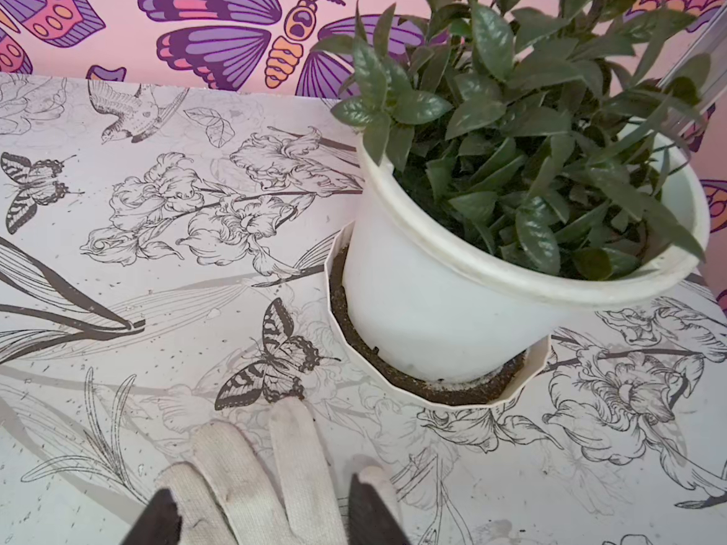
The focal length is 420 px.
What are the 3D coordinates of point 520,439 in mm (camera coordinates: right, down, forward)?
(98, 103, 308)

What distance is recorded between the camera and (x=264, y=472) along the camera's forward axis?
9.83 inches

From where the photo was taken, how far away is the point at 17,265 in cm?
27.3

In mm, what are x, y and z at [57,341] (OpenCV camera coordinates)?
(-214, 46, 253)

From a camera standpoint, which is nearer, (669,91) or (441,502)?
(669,91)

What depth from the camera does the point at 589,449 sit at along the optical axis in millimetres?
317

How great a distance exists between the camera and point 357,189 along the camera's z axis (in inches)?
15.79

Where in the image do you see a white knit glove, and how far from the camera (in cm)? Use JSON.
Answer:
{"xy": [256, 521], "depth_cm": 23.1}

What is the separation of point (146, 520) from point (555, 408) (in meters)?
0.31

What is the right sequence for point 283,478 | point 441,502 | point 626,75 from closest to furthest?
point 626,75
point 283,478
point 441,502

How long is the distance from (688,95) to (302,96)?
362 millimetres

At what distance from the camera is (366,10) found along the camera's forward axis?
416mm

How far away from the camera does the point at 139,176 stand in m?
0.35

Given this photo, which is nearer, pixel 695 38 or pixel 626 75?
pixel 626 75

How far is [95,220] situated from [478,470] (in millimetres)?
335

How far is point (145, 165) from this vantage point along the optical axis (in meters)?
0.36

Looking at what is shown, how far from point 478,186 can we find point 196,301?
0.21 m

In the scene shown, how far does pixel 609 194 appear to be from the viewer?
0.18m
